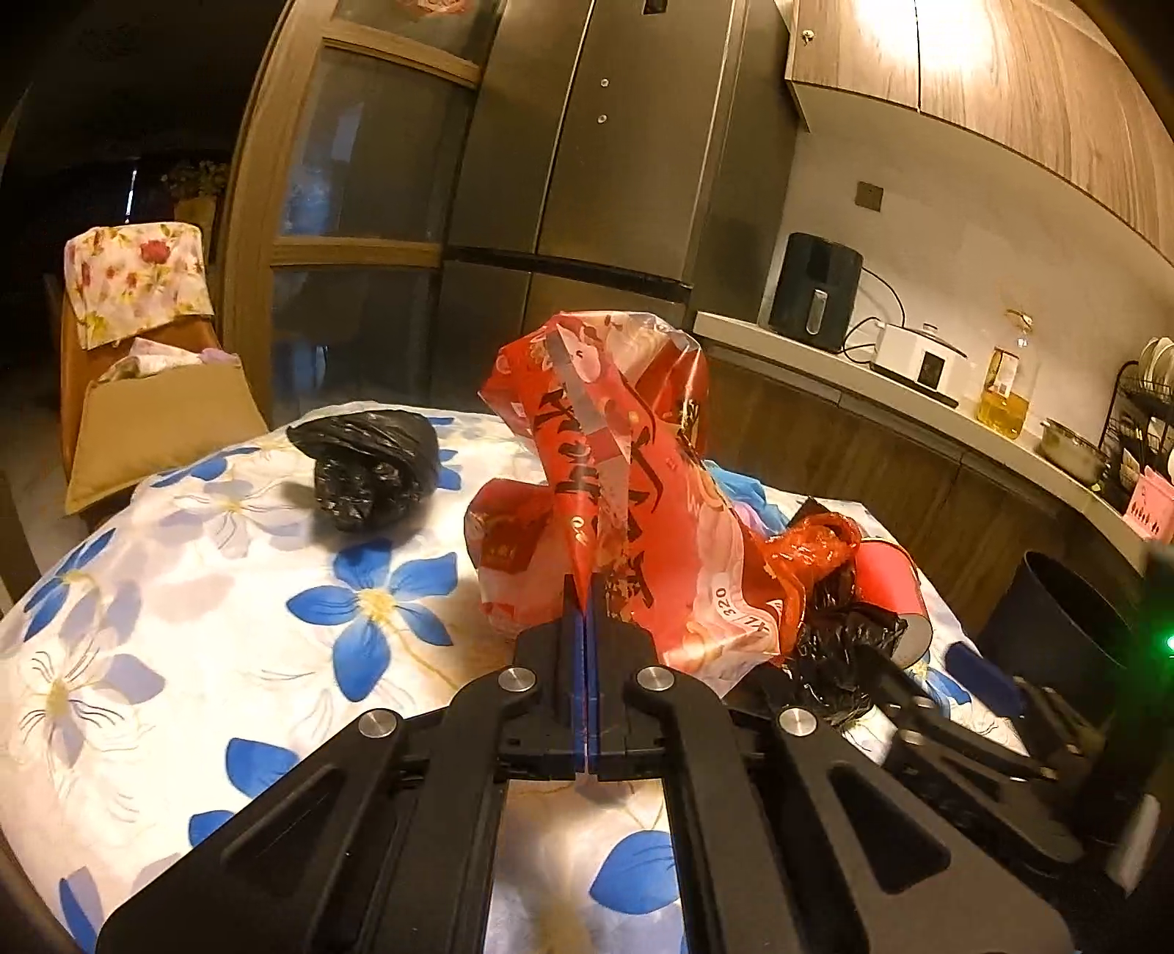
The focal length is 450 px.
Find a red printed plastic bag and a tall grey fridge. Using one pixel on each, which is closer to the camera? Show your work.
Red printed plastic bag: at (605, 392), depth: about 13.9 cm
Tall grey fridge: at (629, 150), depth: about 75.0 cm
Depths: 13.9 < 75.0
Answer: red printed plastic bag
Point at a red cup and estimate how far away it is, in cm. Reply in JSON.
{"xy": [886, 571], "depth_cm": 25.2}
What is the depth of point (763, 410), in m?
0.90
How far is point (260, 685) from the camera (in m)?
0.14
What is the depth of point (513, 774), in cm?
6.9
